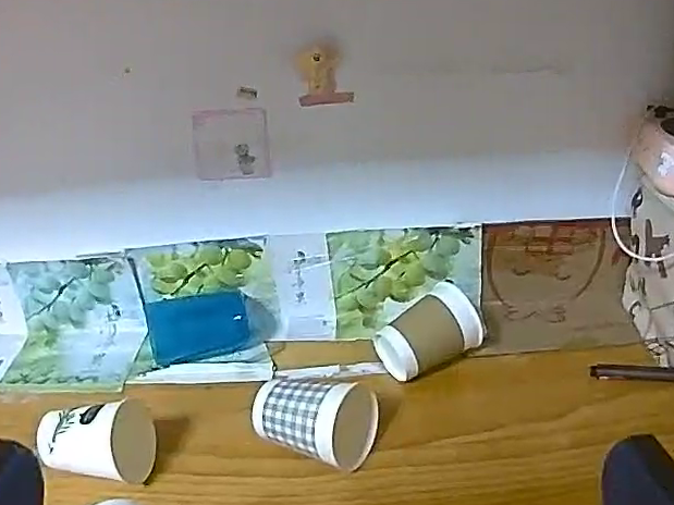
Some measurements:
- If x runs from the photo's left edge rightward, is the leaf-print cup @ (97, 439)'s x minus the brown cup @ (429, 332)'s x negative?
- yes
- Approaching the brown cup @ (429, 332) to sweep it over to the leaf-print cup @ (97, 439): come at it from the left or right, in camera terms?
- right
